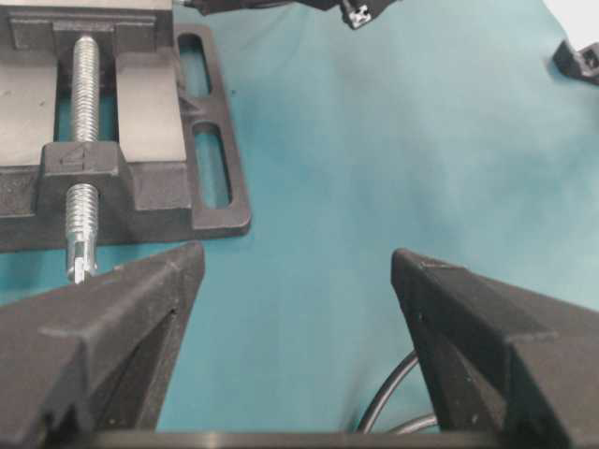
Tell me the distance between the camera and point (497, 365).
[A] 4.0 inches
[B] 2.2 inches
[A]
Tell me the distance between the camera and point (33, 82).
[A] 13.1 inches
[B] 3.0 inches
[C] 6.3 inches
[A]
Tell me the distance between the camera and point (197, 417).
[A] 19.8 inches
[B] 10.4 inches
[C] 38.0 inches
[D] 72.7 inches
[B]
Tell me the distance between the camera and point (279, 209).
[A] 13.6 inches
[B] 24.6 inches
[C] 7.5 inches
[A]
